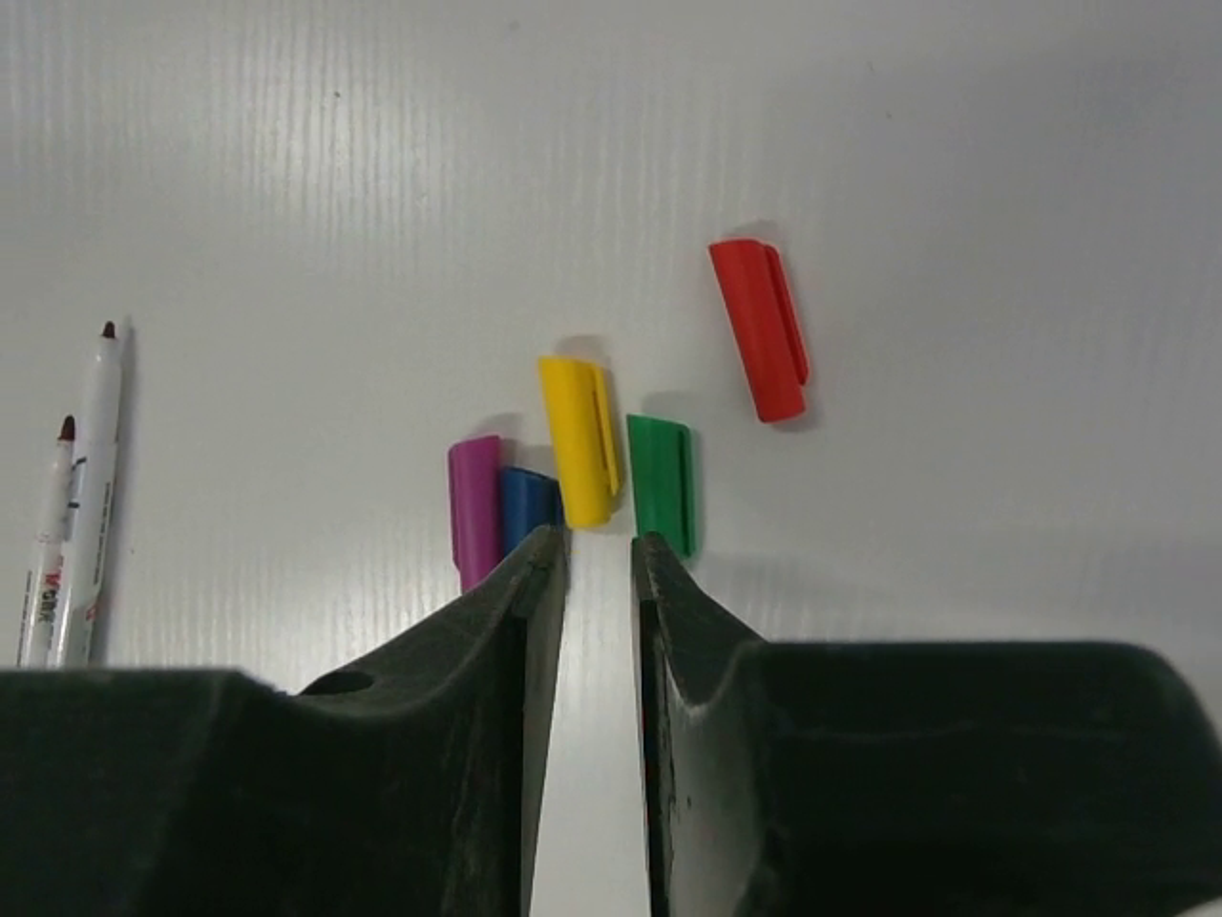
<question>Not the length, the width: how wide is the yellow cap near (575, 386)? Tell me briefly.</question>
<answer>The yellow cap near (575, 386): about 0.6 inches.</answer>
<question>Let's figure out how wide the red cap near (749, 268) is. Tell me briefly.</question>
<answer>0.5 inches or so.</answer>
<question>Work out whether the pen near (52, 514) or the red cap near (749, 268) is the more distant one. Tell me briefly.</question>
<answer>The pen, I'd say.</answer>
